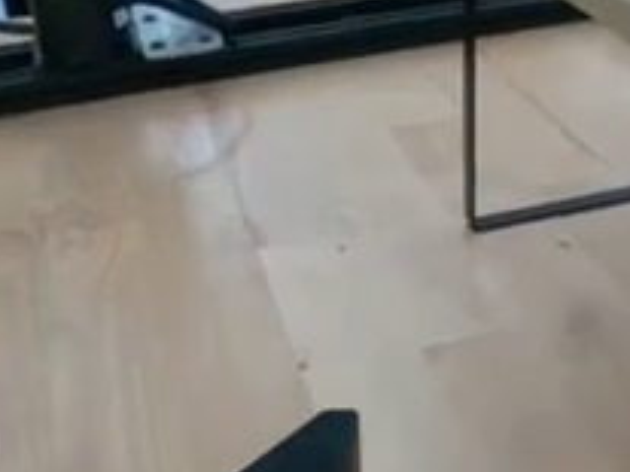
Tell me the distance between the camera and the wooden tabletop at [50, 360]. In metres, please. Round it. Leave out the unit. 0.40
Can you measure the wooden tabletop at [50, 360] to the spot at pixel [604, 385] in metres? Round it. Leave out the unit. 0.22
Using depth, how far is the spot at pixel [232, 315] from the spot at pixel [266, 114] in metres? Round it. Leave out the unit. 0.20
Say how far the spot at pixel [509, 443] is from the spot at pixel [199, 68]. In metres, please. Round it. Leave out the unit. 0.37
